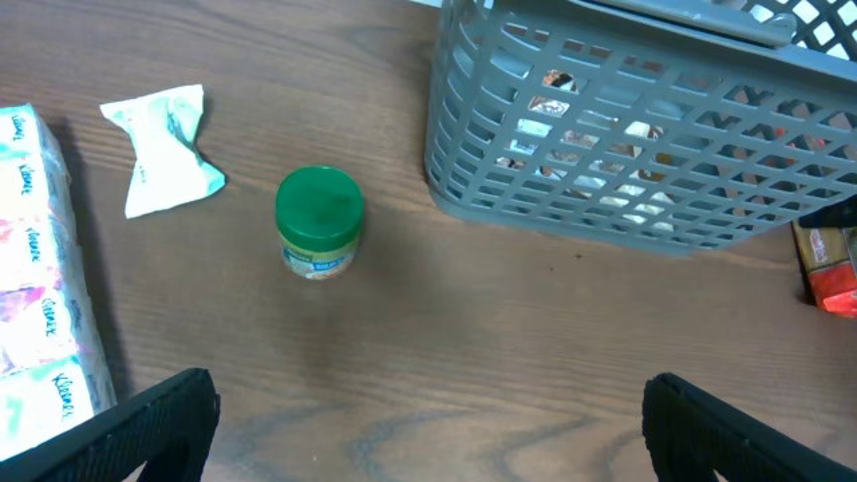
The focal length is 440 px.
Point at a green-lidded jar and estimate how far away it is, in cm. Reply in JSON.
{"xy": [319, 218], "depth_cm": 32.3}
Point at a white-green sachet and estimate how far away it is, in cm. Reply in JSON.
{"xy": [165, 147], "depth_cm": 35.9}
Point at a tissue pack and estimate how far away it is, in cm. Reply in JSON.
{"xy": [32, 268], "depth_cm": 28.8}
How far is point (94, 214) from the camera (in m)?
0.36
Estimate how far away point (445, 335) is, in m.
0.39
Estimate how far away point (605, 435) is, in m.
0.38
